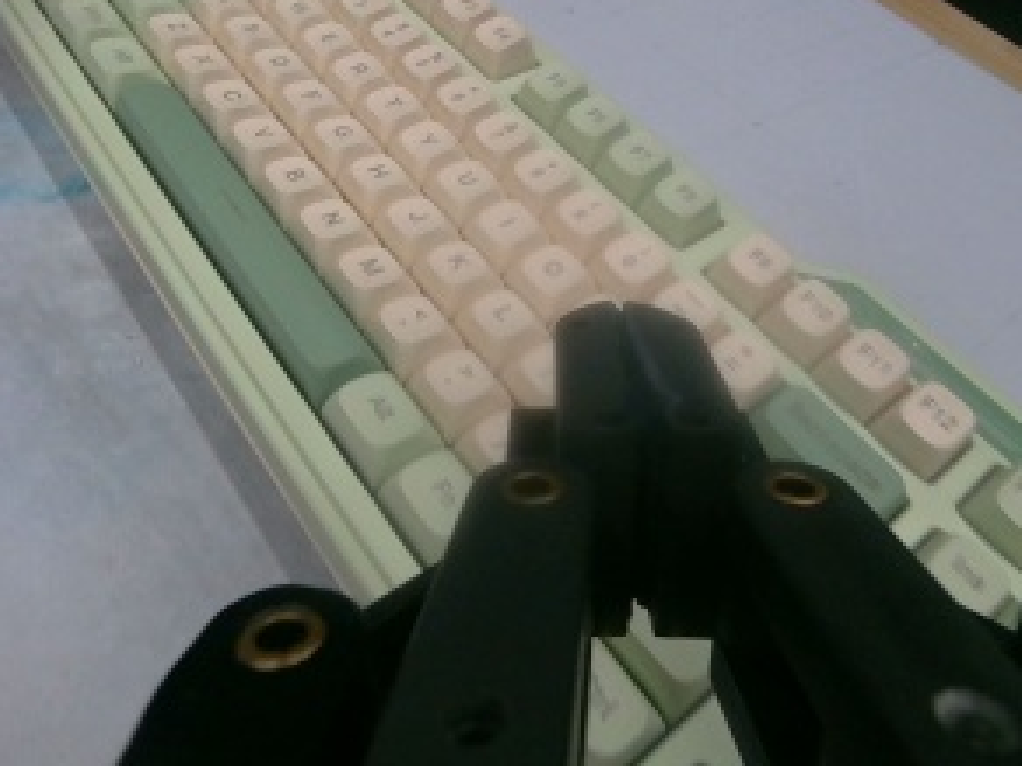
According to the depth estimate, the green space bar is 167 millimetres from the camera.
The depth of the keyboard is 201 millimetres.
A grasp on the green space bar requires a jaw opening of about 17 millimetres.
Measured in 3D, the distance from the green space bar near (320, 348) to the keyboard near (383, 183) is 55 millimetres.
